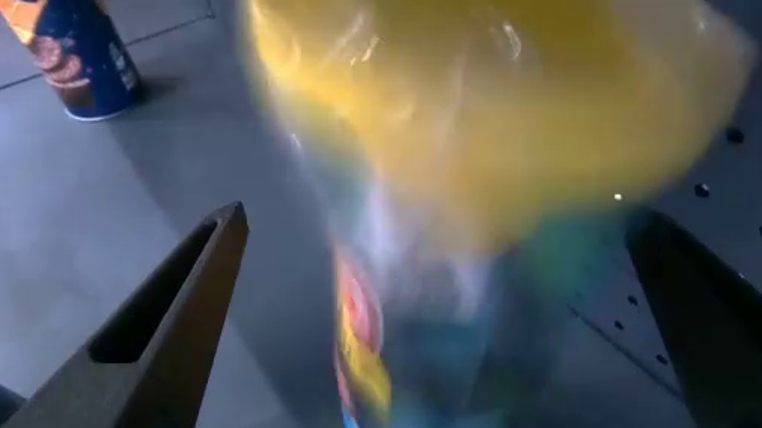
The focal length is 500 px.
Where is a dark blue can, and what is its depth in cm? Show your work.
Pixel: (47, 0)
Opposite edges: (31, 49), (102, 1)
Size in pixels = sqrt((102 - 31)^2 + (49 - 1)^2) = 86 px
Actual size ≈ 6.0 cm
Depth = focal length * actual size / size in pixels = 500 * 6.0 / 86 = 34.9 cm
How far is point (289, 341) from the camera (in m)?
0.264
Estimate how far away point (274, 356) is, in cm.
25.9
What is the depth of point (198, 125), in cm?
39.2
